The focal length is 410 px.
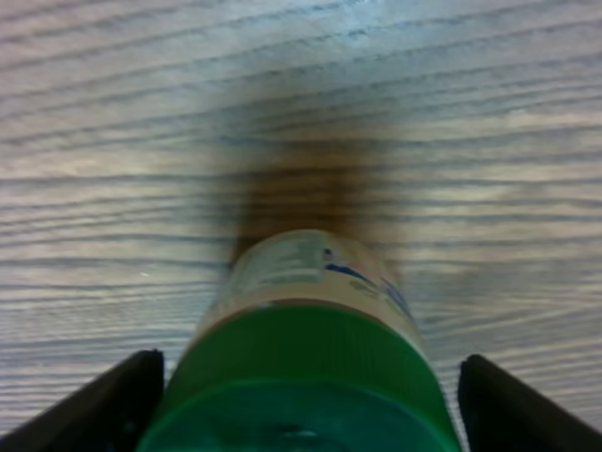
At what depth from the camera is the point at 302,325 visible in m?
0.087

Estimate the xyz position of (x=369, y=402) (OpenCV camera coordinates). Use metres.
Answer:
(0.012, 0.031, 0.072)

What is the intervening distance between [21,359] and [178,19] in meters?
0.145

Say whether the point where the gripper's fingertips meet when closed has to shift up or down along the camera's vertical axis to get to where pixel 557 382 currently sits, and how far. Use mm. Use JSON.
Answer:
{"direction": "down", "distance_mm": 28}

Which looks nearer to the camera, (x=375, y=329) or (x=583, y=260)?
(x=375, y=329)

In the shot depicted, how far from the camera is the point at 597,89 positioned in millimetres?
128

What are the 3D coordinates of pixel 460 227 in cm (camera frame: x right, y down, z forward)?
(5.7, 0.1, 14.3)

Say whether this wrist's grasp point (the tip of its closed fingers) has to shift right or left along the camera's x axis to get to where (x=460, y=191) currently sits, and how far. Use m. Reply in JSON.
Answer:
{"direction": "right", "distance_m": 0.053}

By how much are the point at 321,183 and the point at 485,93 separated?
6.2cm

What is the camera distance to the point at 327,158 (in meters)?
0.139

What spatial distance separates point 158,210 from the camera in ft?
0.482

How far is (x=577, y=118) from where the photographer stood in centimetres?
13.1

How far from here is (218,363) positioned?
0.080 metres

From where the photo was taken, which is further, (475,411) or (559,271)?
(559,271)

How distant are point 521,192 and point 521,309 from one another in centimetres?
4.5

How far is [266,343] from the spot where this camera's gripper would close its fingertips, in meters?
0.019

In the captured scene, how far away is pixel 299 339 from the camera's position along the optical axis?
0.270 feet

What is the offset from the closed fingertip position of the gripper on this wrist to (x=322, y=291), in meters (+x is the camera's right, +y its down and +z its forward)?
(0.003, -0.018, 0.005)

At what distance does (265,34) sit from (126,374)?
0.345 ft

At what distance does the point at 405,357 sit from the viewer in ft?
0.286

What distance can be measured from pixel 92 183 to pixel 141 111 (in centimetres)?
3.2

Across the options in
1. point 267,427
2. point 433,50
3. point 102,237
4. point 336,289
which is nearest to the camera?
point 267,427

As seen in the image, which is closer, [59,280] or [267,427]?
[267,427]

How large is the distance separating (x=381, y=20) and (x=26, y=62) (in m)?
0.117

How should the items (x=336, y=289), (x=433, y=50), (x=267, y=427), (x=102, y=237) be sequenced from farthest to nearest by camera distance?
(x=102, y=237) → (x=433, y=50) → (x=336, y=289) → (x=267, y=427)

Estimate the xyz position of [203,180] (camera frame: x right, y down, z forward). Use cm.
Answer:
(-3.4, -1.6, 14.3)

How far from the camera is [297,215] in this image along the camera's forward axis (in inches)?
5.69
